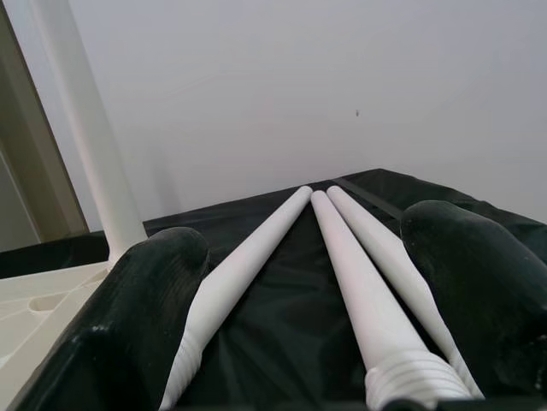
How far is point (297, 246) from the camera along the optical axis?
38.7cm

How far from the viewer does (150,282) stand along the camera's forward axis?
69 mm

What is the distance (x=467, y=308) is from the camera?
0.071m

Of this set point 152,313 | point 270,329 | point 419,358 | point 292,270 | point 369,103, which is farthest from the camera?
point 369,103

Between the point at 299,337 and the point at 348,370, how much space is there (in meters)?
0.044

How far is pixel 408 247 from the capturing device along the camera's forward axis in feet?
0.318

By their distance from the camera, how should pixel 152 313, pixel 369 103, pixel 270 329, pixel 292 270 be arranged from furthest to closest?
pixel 369 103
pixel 292 270
pixel 270 329
pixel 152 313

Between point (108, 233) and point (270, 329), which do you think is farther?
point (108, 233)

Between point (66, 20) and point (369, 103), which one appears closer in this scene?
point (66, 20)

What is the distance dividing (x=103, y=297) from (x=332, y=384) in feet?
0.547

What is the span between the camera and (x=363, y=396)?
0.178 meters

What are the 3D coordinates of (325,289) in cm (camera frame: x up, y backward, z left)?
(-7.5, -29.0, -4.3)

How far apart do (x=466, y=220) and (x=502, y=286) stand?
0.062 feet

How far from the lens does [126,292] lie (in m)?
0.065

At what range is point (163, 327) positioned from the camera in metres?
0.070

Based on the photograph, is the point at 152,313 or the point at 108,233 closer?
the point at 152,313

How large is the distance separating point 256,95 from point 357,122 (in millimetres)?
184

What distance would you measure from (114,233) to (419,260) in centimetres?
34.4

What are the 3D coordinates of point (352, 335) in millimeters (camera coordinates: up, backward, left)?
(-89, -227, -52)

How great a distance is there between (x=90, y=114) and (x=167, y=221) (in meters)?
0.290

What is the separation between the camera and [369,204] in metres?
0.506

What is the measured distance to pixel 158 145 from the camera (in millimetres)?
590

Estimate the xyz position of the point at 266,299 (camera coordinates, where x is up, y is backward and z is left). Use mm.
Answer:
(-83, -290, 6)
